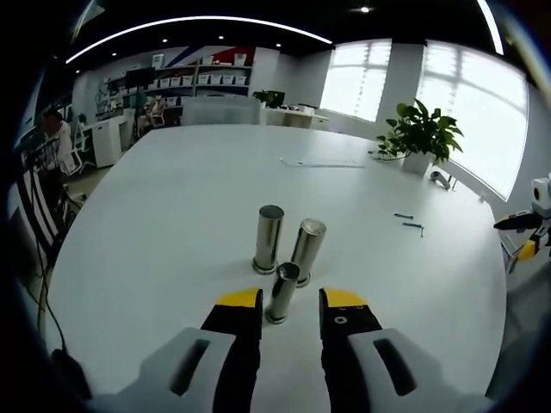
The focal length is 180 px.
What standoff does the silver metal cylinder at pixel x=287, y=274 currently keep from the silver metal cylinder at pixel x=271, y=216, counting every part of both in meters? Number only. 0.039
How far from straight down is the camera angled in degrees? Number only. 57
